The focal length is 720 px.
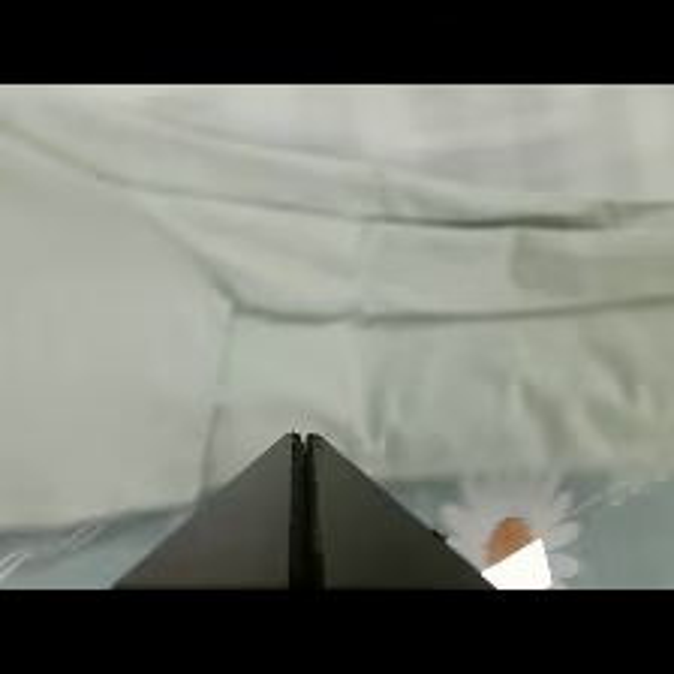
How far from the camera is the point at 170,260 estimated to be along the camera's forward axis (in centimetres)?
32.6

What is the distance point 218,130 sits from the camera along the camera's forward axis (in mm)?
342

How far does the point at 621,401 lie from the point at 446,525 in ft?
0.546

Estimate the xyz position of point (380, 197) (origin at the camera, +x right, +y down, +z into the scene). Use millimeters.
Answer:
(36, -82, 389)

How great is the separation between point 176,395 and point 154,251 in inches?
2.57

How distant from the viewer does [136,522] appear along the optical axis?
0.312 metres

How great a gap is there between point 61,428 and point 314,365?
0.410ft

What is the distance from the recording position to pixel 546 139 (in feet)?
1.498

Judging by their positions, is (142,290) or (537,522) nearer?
(142,290)

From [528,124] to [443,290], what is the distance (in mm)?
129

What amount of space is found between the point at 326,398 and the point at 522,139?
0.213 metres

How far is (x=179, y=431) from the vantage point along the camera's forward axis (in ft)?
1.062

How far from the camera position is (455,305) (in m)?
0.412

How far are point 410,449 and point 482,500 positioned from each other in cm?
6.0

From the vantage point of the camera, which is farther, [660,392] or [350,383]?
[660,392]

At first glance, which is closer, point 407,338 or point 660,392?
point 407,338

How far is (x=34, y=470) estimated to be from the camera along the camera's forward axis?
0.956ft

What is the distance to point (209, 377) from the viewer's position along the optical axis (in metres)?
0.333

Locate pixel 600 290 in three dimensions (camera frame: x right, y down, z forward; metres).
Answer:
(0.189, -0.039, 0.476)

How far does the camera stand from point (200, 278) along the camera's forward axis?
1.092ft

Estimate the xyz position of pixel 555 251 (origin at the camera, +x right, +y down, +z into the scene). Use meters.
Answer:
(0.152, -0.062, 0.456)
